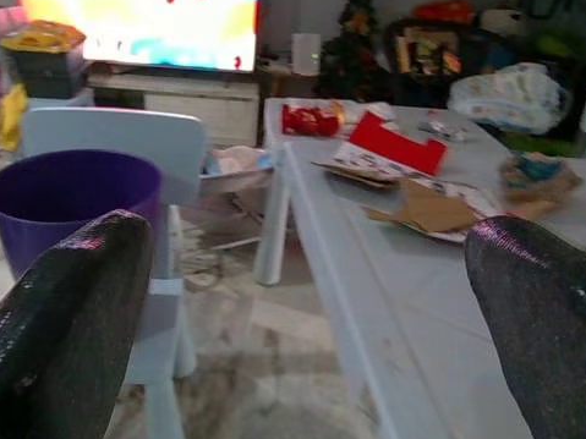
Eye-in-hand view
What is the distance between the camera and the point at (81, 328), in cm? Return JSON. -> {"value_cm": 6.6}
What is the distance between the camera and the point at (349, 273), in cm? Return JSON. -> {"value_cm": 38.8}
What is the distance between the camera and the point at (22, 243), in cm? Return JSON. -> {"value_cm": 72.0}
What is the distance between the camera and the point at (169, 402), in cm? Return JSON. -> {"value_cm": 94.0}
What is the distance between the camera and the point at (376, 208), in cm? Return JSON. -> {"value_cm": 49.6}
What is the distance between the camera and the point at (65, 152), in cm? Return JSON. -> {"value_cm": 89.3}
